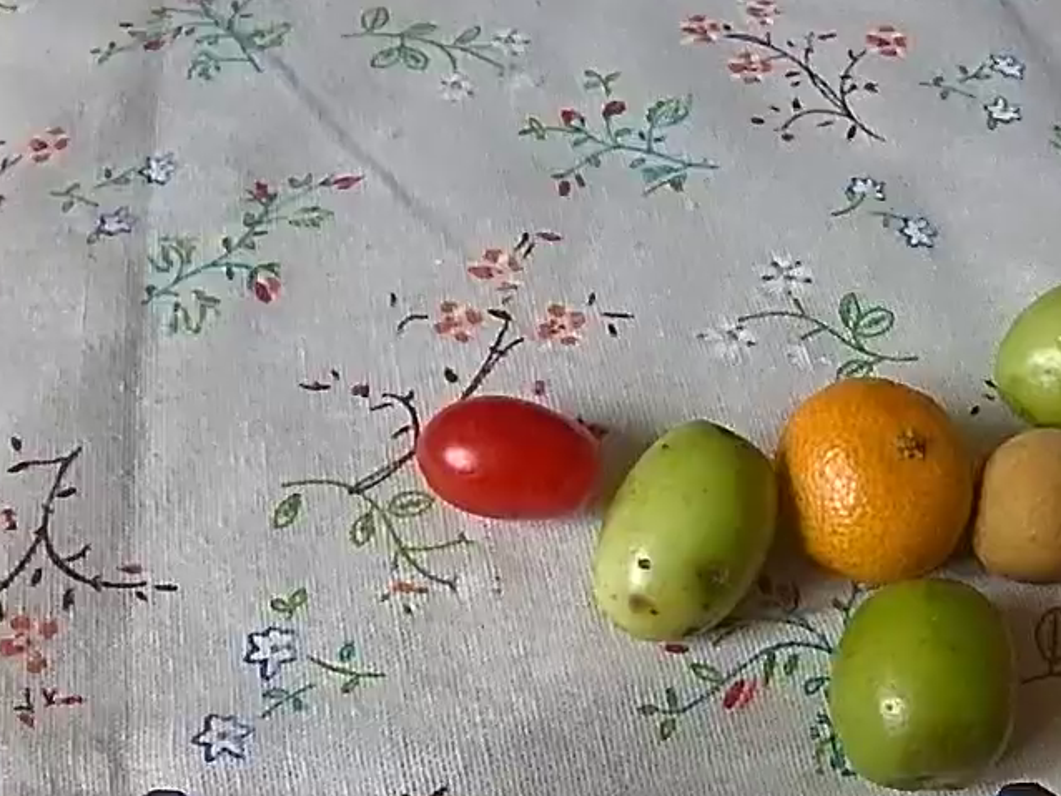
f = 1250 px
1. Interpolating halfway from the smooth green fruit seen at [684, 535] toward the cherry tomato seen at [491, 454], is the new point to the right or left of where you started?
left
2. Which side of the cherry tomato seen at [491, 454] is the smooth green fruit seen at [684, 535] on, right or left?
right
